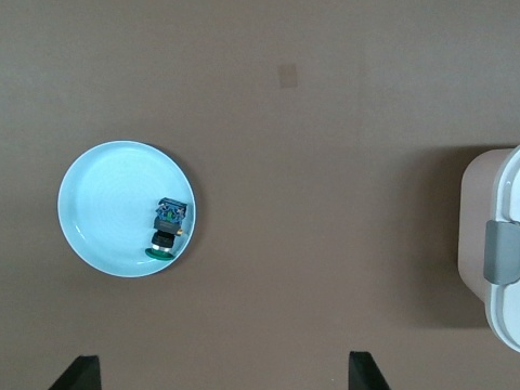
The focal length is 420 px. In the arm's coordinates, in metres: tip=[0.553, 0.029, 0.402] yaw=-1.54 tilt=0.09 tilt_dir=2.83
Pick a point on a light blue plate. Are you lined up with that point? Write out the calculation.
Light blue plate: pixel (114, 185)
Spot straight below the gripper: (254, 196)
Gap right in the picture ≈ -0.189 m
Gap up in the picture ≈ 0.019 m
Picture right, in the arm's axes = (cos(yaw), sin(yaw)) = (cos(-1.54), sin(-1.54)) = (0.031, -1.000)
Picture up, in the arm's axes = (-sin(yaw), cos(yaw)) = (1.000, 0.031)
Move = gap right × picture right + gap up × picture up = -0.189 × (0.031, -1.000) + 0.019 × (1.000, 0.031) = (0.013, 0.190) m
Goal = tip + move = (0.553, 0.029) + (0.013, 0.190) = (0.566, 0.219) m
Distance to move = √(0.013² + 0.190²) = 0.190 m
Lined up (within 0.02 m)? 0.190 ≥ 0.02, so no
